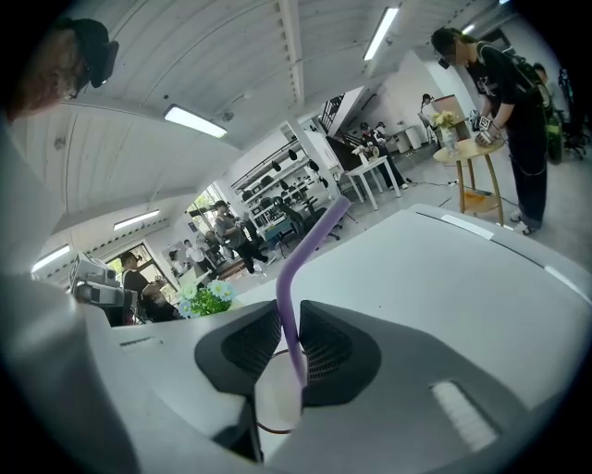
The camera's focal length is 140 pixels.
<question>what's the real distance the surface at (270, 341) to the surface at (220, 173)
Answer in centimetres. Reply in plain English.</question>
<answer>The surface at (270, 341) and the surface at (220, 173) sit about 443.6 centimetres from each other.</answer>
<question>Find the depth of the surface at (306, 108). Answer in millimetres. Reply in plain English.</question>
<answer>The distance between the lens and the surface at (306, 108) is 2892 millimetres.</answer>
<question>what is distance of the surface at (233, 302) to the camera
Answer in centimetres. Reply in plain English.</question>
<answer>From the lens, the surface at (233, 302) is about 31.3 centimetres away.</answer>
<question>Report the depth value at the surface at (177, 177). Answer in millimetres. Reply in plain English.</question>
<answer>From where the picture was taken, the surface at (177, 177) is about 2631 millimetres away.</answer>
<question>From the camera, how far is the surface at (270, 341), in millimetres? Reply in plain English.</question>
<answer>The surface at (270, 341) appears at a camera distance of 75 millimetres.</answer>
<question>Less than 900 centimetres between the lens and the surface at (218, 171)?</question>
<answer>Yes</answer>
